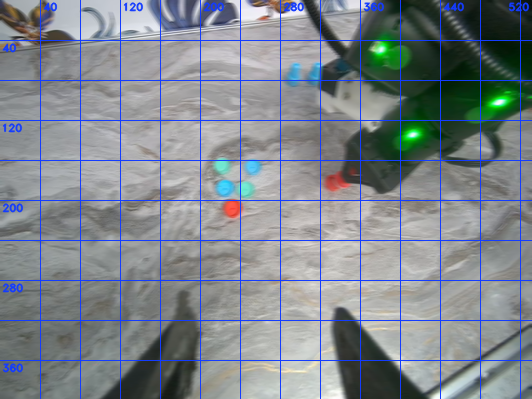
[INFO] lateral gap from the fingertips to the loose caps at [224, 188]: 6.2 centimetres left
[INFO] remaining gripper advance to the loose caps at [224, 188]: 25.7 centimetres
